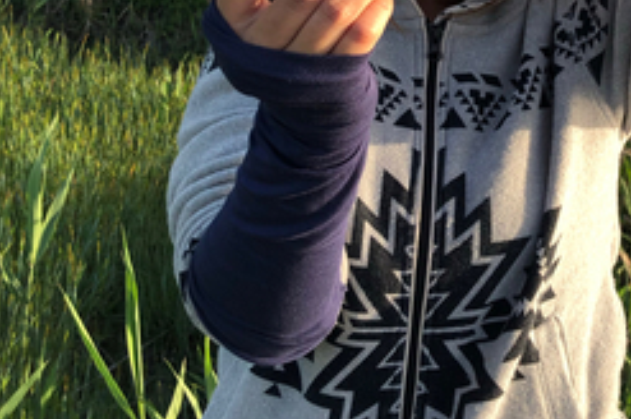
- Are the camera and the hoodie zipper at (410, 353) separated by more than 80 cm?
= Yes.
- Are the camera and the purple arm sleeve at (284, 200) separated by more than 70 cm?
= Yes.
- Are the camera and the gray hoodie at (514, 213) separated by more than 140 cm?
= No.
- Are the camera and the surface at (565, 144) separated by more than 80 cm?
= Yes.
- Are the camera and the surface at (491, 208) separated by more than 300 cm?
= No.
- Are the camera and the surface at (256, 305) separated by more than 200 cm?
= No.
